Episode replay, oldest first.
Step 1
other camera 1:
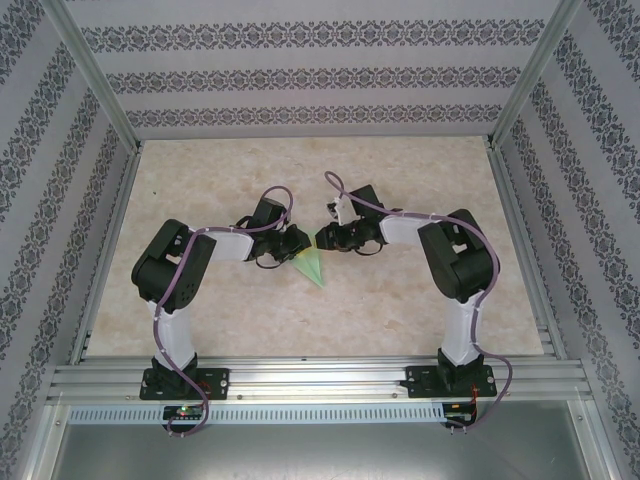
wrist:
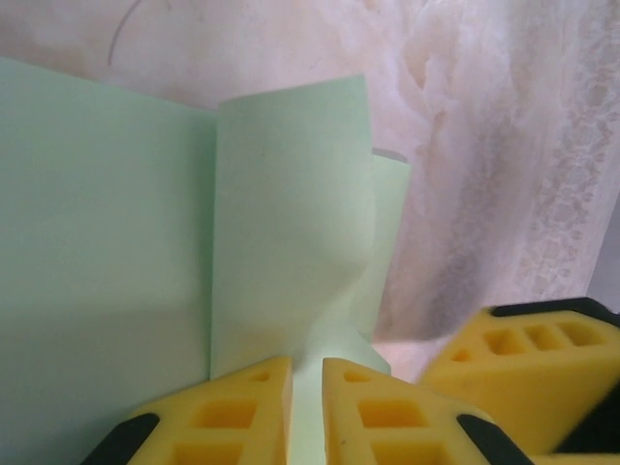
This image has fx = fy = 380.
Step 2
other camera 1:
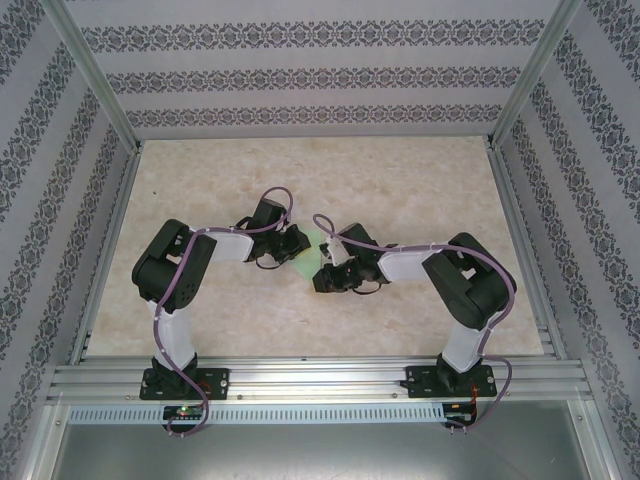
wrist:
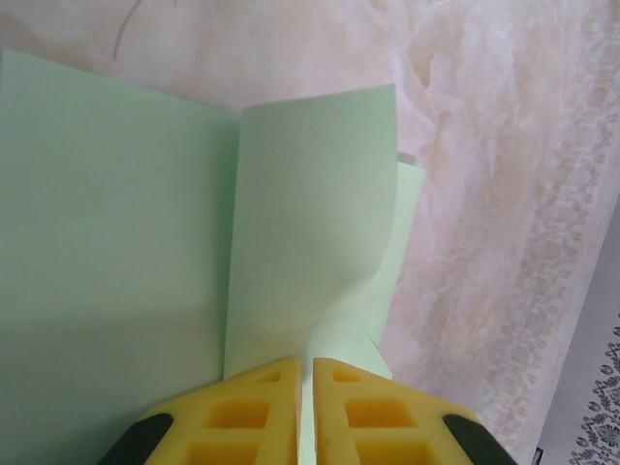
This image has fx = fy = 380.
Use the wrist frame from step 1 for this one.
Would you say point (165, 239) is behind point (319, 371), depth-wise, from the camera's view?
no
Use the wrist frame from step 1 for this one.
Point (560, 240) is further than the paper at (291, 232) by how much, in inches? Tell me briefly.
Something like 8.7 inches.
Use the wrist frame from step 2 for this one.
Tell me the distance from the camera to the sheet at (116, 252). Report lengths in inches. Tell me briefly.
Looks like 2.2 inches.
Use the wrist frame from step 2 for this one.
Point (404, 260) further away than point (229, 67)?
yes
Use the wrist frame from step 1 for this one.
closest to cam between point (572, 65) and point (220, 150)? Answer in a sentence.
Point (220, 150) is the nearer one.
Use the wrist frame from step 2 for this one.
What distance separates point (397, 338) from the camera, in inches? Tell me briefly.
About 5.2 inches from the camera.
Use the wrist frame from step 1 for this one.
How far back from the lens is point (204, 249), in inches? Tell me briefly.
2.6 inches.
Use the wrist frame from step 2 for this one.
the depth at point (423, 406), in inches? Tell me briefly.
Estimated at 2.6 inches.
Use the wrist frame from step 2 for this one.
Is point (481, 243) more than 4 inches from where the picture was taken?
yes
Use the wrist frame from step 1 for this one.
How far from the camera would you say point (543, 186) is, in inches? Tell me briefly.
8.7 inches from the camera.
